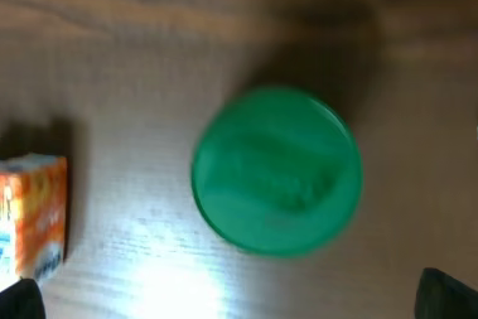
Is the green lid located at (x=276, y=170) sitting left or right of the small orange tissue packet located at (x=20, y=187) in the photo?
Right
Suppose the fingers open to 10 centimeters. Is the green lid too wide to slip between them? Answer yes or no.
No
